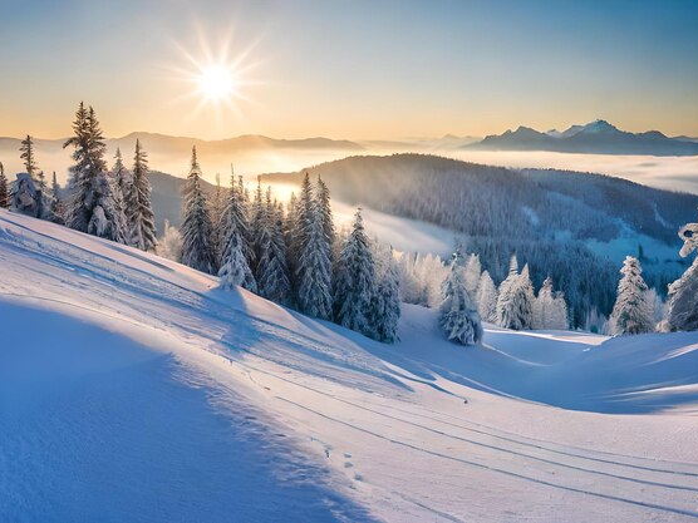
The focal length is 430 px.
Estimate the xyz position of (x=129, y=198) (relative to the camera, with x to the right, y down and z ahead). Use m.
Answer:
(-18.12, -5.18, 35.17)

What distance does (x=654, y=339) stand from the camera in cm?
2143

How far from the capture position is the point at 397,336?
34217mm

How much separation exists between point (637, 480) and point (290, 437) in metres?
5.11

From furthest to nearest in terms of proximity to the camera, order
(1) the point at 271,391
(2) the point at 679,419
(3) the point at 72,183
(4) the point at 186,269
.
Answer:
(3) the point at 72,183 > (4) the point at 186,269 > (2) the point at 679,419 > (1) the point at 271,391

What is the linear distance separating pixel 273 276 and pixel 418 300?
44850 mm

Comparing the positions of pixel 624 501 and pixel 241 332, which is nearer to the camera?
pixel 624 501

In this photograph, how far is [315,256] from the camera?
33.2m

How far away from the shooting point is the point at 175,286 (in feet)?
61.0

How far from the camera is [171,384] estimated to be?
5.80 metres

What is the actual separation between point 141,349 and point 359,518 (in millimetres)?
4453

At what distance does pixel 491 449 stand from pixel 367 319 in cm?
2627

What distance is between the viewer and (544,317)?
219ft

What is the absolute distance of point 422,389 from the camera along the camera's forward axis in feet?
50.9

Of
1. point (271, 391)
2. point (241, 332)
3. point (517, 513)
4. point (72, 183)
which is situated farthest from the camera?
point (72, 183)

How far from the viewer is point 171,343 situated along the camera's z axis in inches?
299

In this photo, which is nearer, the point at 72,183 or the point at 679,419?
the point at 679,419

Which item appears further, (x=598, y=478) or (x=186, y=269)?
(x=186, y=269)

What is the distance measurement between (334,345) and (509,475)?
1396 centimetres

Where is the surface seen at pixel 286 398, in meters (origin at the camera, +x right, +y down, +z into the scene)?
(-1.12, 2.46, 7.69)

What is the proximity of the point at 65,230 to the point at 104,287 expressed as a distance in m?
11.1

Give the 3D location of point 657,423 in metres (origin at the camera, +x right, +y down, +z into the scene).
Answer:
(6.80, 3.58, 9.57)

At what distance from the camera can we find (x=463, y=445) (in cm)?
757
